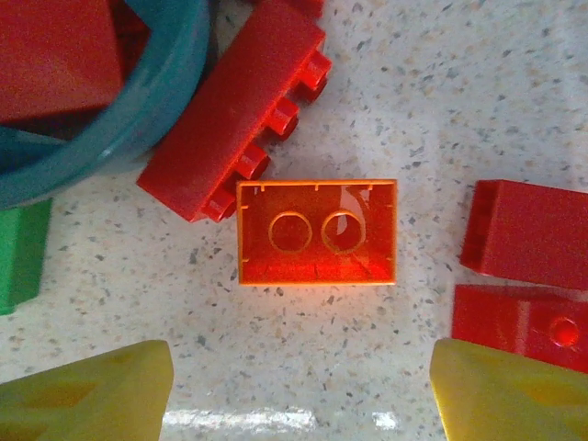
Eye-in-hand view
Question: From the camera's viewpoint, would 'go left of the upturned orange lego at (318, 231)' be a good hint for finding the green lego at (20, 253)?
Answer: Yes

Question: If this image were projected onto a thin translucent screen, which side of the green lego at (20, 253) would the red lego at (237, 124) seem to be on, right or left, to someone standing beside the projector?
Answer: Right

